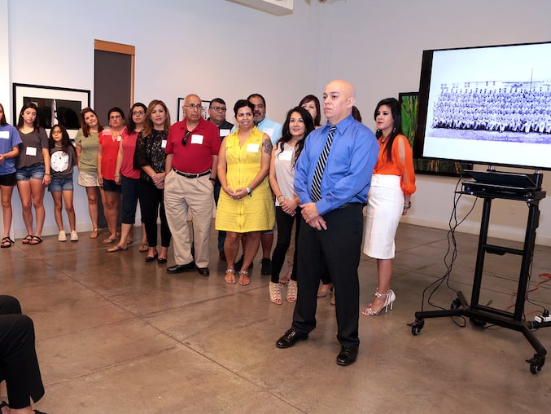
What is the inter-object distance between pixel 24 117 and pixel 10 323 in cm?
458

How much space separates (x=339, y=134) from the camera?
308 cm

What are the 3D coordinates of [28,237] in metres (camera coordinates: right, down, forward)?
(-3.13, 0.39, 5.94)

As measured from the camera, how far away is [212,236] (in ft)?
22.4

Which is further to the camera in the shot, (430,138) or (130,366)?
(430,138)

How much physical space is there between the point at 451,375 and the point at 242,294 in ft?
6.39

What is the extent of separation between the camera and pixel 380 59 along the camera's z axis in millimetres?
9254

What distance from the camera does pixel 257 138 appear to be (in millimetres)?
4486

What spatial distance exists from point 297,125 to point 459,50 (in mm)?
1409

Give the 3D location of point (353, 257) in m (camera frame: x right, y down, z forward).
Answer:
(0.50, 0.33, 3.11)

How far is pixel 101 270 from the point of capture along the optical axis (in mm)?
4932

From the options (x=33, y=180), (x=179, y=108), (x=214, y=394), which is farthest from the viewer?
(x=179, y=108)

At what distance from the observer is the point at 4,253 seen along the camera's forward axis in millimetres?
5417

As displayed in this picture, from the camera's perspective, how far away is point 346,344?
321 cm

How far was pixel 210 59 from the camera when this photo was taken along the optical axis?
26.3ft

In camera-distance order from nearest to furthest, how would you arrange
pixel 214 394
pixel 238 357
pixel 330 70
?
pixel 214 394, pixel 238 357, pixel 330 70

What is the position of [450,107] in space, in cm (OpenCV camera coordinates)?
(141, -80, 397)

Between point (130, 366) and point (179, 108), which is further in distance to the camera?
point (179, 108)

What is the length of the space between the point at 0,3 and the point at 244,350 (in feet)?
16.9

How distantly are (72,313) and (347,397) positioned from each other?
89.1 inches

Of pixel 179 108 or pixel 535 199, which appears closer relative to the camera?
pixel 535 199

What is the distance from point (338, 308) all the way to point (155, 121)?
3010 millimetres

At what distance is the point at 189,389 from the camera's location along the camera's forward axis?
2.72 meters
